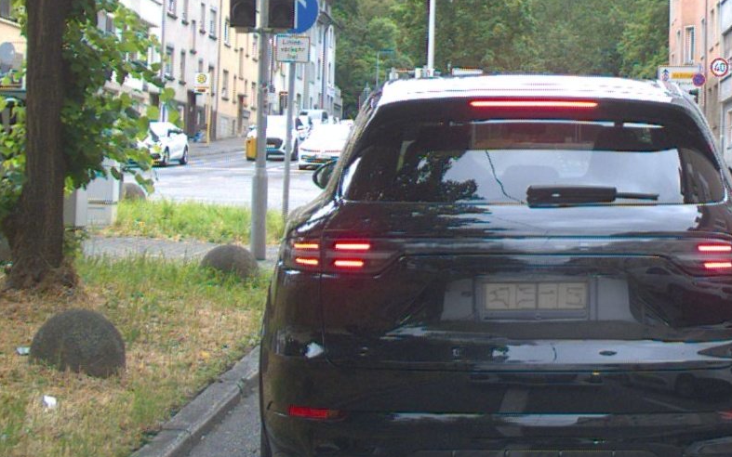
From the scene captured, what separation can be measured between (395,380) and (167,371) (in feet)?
11.8

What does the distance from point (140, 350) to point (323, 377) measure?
4.16 m

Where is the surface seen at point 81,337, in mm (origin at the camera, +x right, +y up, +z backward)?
(-1439, -524, -7984)

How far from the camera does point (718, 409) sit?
186 inches

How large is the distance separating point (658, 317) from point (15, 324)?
5.58 meters

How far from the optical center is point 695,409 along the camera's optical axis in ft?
15.6

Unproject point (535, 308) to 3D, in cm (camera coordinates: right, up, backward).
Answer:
(55, -25, -490)

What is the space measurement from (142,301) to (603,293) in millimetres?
5946

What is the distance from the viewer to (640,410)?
475 cm

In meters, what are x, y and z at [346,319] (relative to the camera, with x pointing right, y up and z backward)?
(-0.06, -0.29, -5.06)

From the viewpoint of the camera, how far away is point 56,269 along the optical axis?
10201 millimetres

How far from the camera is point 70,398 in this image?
743 centimetres

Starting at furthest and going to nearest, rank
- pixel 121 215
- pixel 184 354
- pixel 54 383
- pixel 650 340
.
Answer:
pixel 121 215
pixel 184 354
pixel 54 383
pixel 650 340

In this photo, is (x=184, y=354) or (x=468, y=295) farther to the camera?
(x=184, y=354)

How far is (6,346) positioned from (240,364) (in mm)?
1295

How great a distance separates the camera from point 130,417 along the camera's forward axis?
7187 mm

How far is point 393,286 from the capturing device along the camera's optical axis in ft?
16.4

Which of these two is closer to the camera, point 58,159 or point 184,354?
point 184,354

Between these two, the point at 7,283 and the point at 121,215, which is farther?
the point at 121,215

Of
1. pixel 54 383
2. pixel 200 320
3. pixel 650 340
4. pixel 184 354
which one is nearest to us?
pixel 650 340

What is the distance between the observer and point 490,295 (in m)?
4.86

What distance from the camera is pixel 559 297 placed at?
193 inches

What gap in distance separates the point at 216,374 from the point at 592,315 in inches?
151
